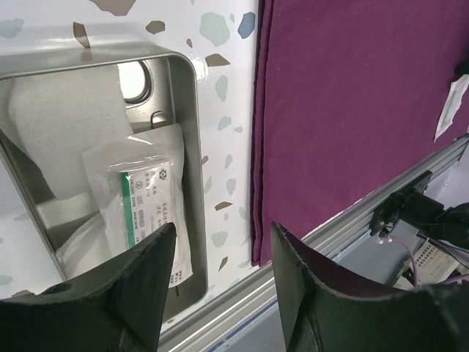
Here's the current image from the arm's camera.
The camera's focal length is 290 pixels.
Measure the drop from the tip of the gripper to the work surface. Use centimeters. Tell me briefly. I'd estimate 6.8 centimeters.
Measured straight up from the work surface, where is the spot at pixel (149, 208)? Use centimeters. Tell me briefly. It's 1.8 centimeters up.
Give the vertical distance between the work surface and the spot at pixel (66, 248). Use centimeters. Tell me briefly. It's 1.6 centimeters up.
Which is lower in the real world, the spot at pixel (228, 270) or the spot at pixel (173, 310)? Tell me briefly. The spot at pixel (228, 270) is lower.
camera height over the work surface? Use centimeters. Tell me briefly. The camera is at 15.8 centimeters.
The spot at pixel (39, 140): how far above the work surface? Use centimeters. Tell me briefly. It's 1.5 centimeters up.
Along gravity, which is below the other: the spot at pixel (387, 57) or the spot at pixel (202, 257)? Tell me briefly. The spot at pixel (387, 57) is lower.
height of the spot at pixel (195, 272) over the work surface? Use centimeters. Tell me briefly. It's 1.7 centimeters up.
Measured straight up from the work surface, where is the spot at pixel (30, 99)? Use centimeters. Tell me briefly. It's 1.6 centimeters up.
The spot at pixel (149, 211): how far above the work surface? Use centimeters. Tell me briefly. It's 1.8 centimeters up.
